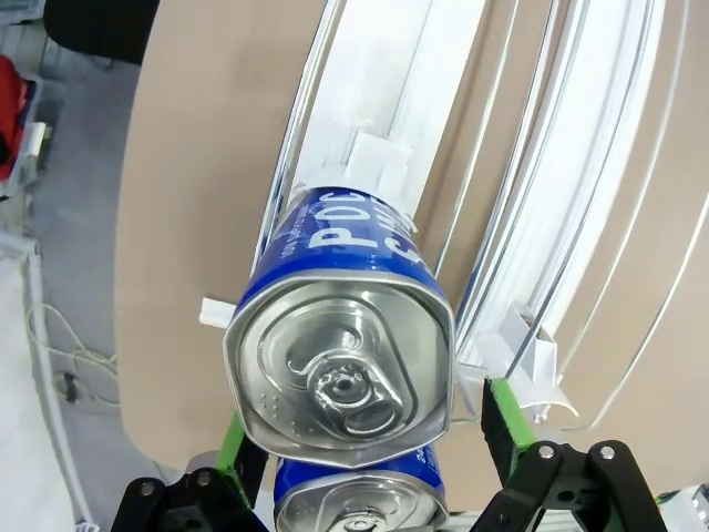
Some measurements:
Depth of the blue can at (341, 334) from the viewer in cm? Format: JSON
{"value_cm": 7.6}
From the camera's point of view, is point (417, 134) or point (365, 309) farther away? Format: JSON
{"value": "point (417, 134)"}
From the camera, how far is point (440, 302) in cm? Format: JSON
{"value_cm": 7.6}
Which lies at the greater depth: point (567, 79) or point (67, 43)? Format: JSON
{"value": "point (67, 43)"}
